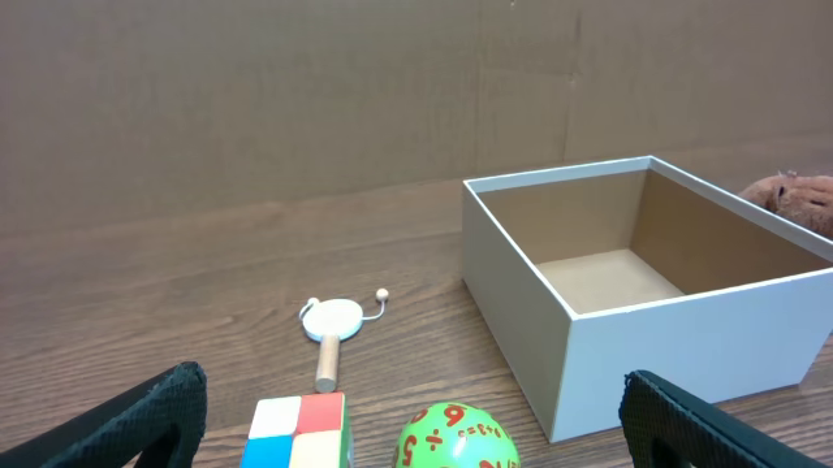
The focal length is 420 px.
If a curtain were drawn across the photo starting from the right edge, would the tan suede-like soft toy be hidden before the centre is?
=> yes
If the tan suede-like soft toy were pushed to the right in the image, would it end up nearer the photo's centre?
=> no
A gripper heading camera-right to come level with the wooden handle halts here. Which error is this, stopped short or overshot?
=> overshot
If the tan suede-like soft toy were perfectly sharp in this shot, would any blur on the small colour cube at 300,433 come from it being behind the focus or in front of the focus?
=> in front of the focus
